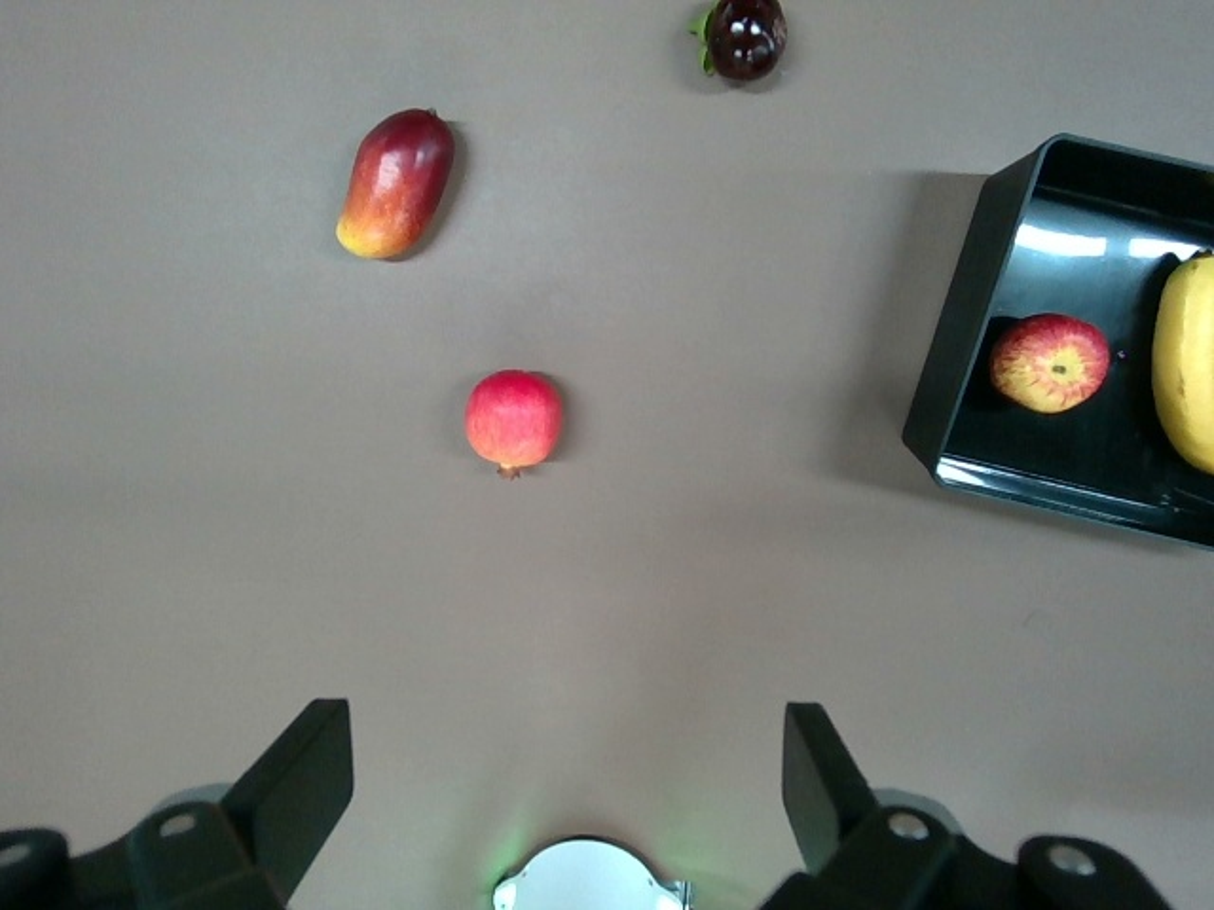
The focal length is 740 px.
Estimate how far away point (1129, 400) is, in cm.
60.0
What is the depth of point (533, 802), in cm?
72.2
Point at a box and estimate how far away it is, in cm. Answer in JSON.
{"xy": [968, 361], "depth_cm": 50.9}
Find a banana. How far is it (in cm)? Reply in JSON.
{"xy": [1184, 361], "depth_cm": 55.3}
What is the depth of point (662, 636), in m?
0.67
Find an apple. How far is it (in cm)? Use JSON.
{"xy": [1049, 364], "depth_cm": 53.2}
